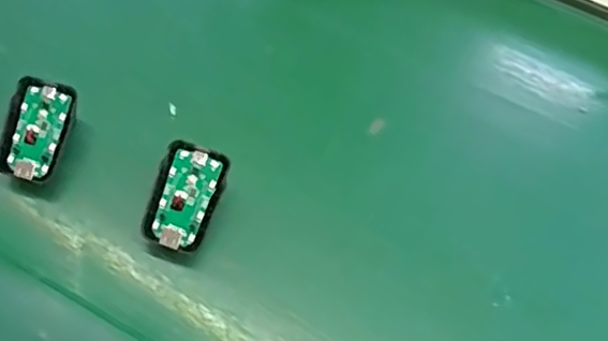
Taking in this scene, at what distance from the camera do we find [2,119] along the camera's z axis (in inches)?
16.78

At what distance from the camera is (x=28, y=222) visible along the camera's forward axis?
0.42m

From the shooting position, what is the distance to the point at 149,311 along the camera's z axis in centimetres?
41.8

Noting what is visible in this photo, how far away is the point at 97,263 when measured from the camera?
0.42 m

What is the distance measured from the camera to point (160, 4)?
596 mm

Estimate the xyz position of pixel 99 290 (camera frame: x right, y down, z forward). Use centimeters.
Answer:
(-13.5, 7.9, 41.6)

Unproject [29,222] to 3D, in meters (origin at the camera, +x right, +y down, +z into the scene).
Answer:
(-0.186, 0.035, 0.420)

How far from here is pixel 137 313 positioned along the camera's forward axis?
1.363 ft

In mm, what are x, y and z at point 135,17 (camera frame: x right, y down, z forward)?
(-156, -141, 594)

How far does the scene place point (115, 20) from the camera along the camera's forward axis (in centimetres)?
58.9

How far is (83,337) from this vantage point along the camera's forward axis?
40.0 centimetres

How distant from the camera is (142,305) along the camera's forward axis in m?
0.42
